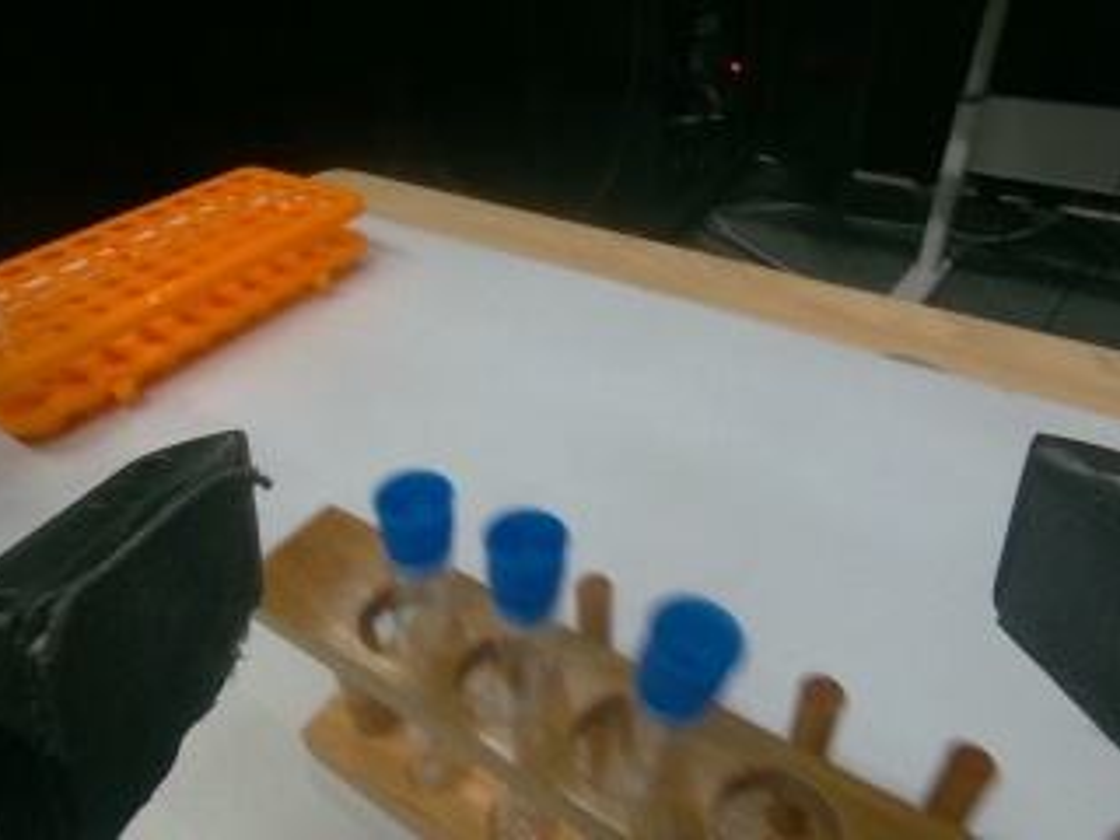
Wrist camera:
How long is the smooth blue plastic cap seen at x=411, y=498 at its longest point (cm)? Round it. About 2 cm
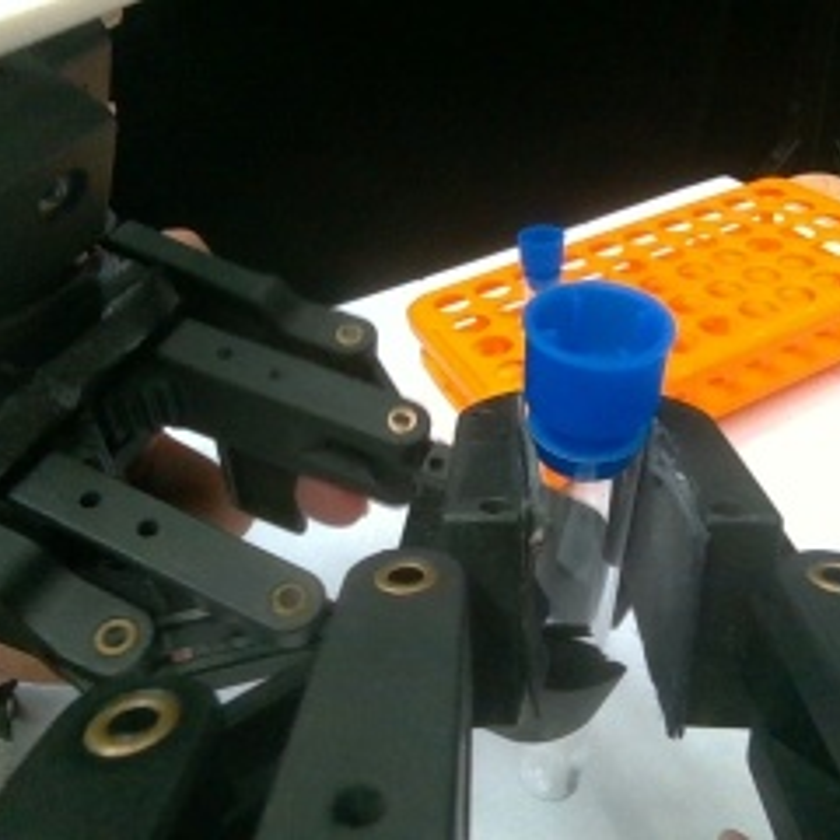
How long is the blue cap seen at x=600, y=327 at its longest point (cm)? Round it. About 2 cm
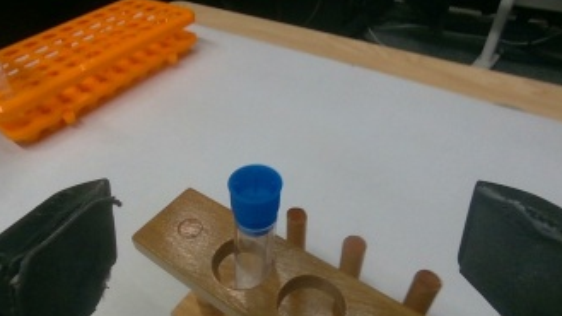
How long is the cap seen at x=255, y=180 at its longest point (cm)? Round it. About 2 cm
